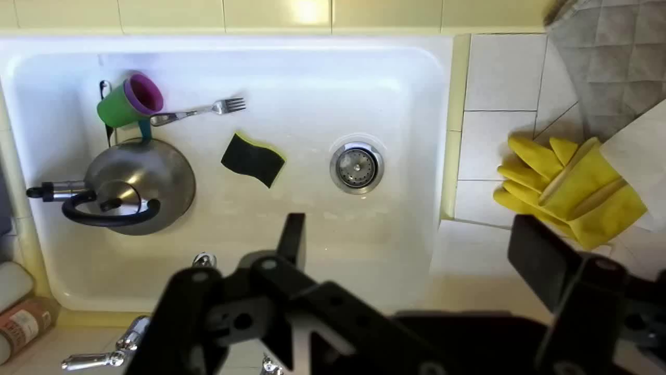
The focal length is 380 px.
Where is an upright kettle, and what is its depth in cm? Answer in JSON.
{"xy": [161, 177], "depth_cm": 71.8}
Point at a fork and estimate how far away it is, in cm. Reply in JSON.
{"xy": [221, 107], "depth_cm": 76.1}
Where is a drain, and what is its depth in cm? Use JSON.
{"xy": [357, 167], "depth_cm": 79.4}
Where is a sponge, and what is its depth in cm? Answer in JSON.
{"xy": [253, 158], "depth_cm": 78.8}
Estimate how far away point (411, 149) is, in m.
0.757
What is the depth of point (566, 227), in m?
0.590
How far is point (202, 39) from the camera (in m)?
0.580
